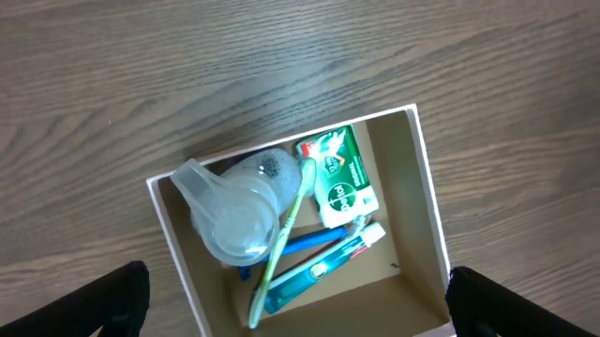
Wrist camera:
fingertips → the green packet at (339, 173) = 8 inches
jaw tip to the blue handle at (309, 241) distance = 8 inches
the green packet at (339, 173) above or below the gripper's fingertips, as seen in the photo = above
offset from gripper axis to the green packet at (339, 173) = right: 1 inch / down: 2 inches
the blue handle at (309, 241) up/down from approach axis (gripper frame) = down: 5 inches
